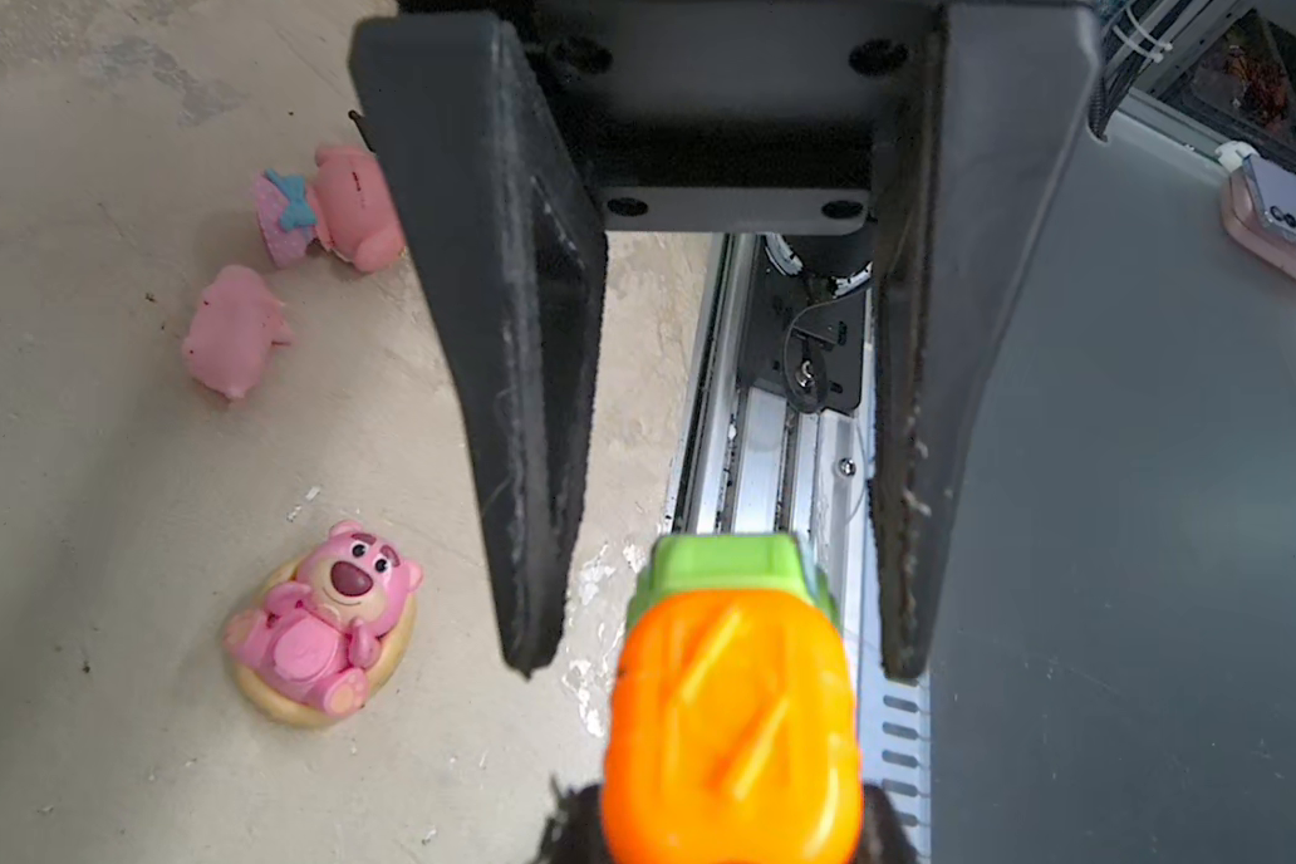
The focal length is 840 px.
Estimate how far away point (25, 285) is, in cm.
32.3
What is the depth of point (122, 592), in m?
0.290
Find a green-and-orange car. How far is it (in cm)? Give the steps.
Position in the image: (730, 745)
Edge pixels: (606, 760), (859, 753)
Apparent span = sqrt((859 - 606)^2 + (760 - 753)^2) = 253 px
Physical span: about 2.4 cm
Depth = focal length * physical span / apparent span = 840 * 2.4 / 253 = 8.0 cm
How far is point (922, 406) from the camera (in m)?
0.107
